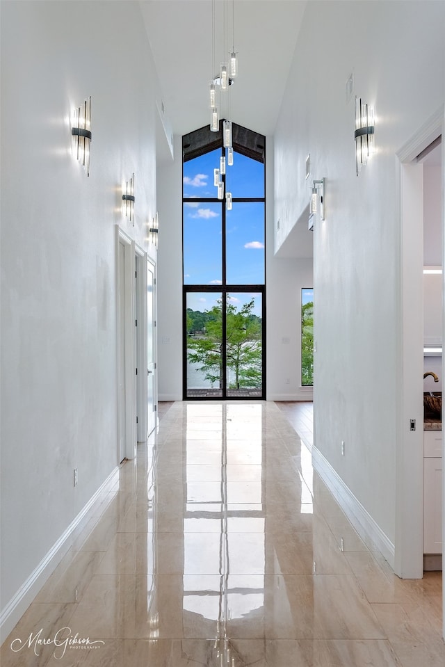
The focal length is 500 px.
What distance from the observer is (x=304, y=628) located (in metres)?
2.30

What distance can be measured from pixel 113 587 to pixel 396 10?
11.6 feet

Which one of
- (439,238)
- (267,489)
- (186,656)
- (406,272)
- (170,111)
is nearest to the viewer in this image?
(186,656)

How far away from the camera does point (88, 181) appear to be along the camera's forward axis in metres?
3.80

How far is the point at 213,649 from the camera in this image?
215 cm

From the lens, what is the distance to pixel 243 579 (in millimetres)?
2760

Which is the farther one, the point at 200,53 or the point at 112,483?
the point at 200,53

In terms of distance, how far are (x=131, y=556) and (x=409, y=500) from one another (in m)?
1.66

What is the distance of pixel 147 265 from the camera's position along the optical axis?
255 inches

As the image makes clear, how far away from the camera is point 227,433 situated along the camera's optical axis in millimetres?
6887

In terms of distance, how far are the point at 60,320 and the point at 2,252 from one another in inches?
34.7

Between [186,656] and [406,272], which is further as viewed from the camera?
[406,272]

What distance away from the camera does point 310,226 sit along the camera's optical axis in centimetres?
630

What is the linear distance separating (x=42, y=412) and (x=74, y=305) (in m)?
0.89

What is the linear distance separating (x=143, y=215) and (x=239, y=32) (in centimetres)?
290

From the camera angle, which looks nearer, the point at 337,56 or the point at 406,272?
the point at 406,272

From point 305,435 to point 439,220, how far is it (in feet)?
12.8

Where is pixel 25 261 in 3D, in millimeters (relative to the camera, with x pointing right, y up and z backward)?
(-992, 364, -2533)

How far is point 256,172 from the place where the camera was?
35.0 ft

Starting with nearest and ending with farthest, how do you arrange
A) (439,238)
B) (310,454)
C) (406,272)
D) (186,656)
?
(186,656) < (406,272) < (439,238) < (310,454)

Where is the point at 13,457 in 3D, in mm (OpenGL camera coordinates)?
(-984, -586, -2371)

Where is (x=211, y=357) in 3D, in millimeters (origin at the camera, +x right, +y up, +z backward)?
(-224, -492, -10484)

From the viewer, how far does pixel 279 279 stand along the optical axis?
410 inches
